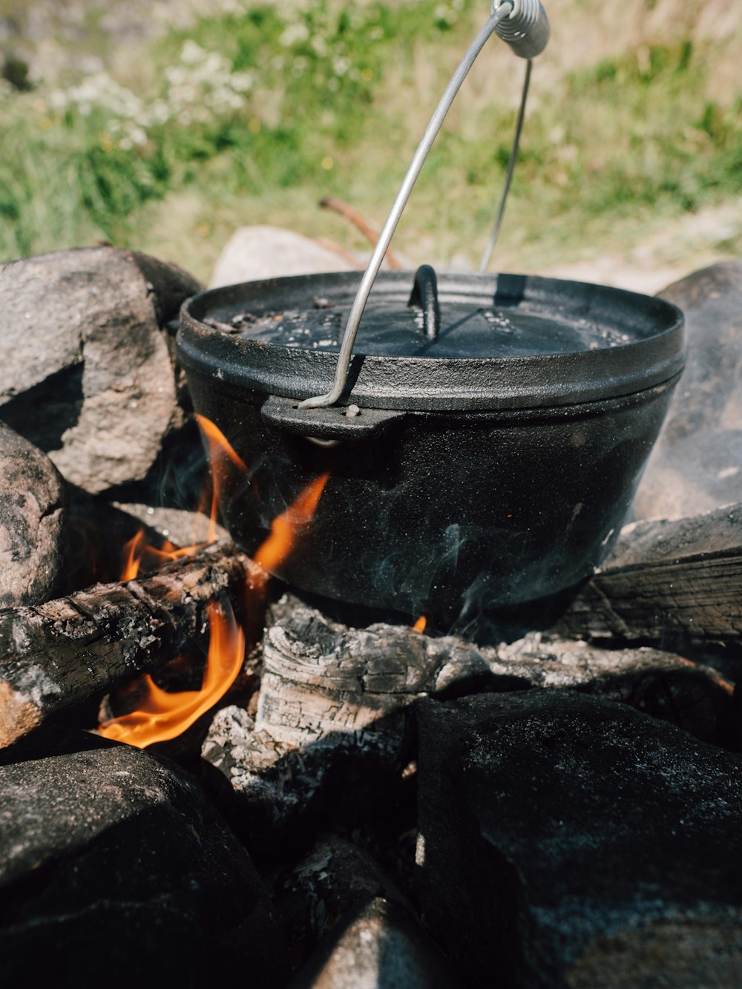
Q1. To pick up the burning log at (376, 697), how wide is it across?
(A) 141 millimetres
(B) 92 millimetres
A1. B

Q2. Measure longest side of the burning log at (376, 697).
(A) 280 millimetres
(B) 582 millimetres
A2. A

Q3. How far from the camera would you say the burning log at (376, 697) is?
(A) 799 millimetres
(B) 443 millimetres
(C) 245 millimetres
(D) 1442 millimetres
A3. B

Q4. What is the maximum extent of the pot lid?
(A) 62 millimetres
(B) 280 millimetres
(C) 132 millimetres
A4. B

